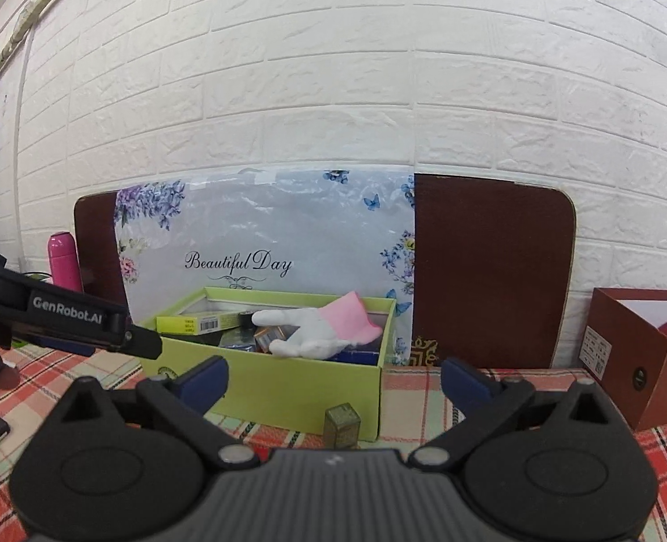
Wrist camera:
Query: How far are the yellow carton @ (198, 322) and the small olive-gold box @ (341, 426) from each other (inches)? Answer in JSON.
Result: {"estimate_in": 7.8}
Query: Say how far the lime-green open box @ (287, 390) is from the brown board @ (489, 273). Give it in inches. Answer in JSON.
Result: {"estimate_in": 10.5}
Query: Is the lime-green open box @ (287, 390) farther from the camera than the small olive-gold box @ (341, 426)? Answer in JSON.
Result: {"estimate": true}
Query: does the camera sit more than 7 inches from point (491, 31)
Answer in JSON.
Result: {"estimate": true}
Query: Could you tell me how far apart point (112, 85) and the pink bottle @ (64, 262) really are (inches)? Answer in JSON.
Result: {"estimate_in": 13.5}
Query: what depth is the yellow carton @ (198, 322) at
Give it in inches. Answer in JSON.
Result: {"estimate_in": 13.5}
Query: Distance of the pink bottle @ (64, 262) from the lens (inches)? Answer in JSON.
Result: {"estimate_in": 18.6}
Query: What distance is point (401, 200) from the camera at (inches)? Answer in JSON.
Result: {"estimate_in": 14.8}
